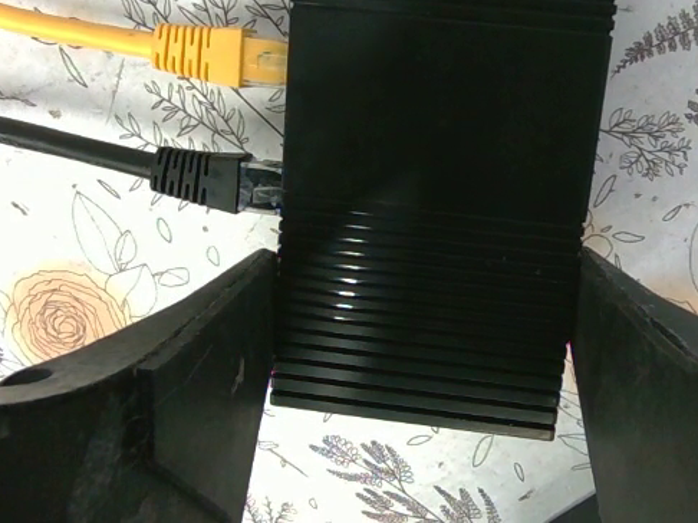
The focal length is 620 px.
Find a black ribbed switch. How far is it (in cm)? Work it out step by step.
Pixel: (444, 108)
Endpoints: (285, 115), (596, 136)
Apparent size = sqrt((596 - 285)^2 + (136 - 115)^2) = 312 px
True size ≈ 6.2 cm
Depth = focal length * true size / apparent size = 620 * 6.2 / 312 = 12.3 cm
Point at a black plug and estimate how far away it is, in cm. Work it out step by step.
Pixel: (216, 183)
Endpoints: (214, 209), (218, 153)
Apparent size = sqrt((218 - 214)^2 + (209 - 153)^2) = 56 px
True size ≈ 1.3 cm
Depth = focal length * true size / apparent size = 620 * 1.3 / 56 = 14.4 cm
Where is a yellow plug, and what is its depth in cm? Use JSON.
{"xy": [216, 55], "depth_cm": 13.9}
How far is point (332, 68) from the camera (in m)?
0.122
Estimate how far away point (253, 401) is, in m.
0.120
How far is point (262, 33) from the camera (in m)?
0.158
